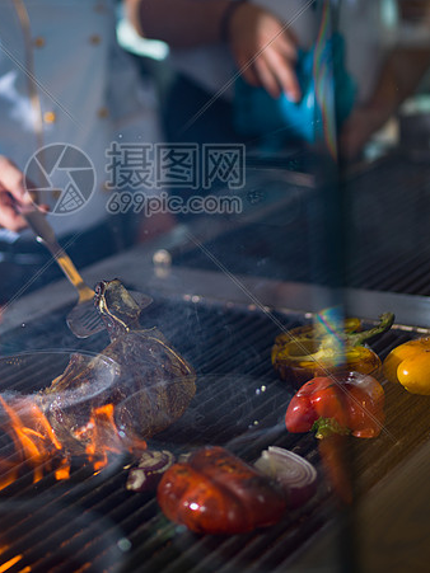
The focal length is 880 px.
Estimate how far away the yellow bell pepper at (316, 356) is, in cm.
89.7
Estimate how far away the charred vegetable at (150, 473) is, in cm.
69.9
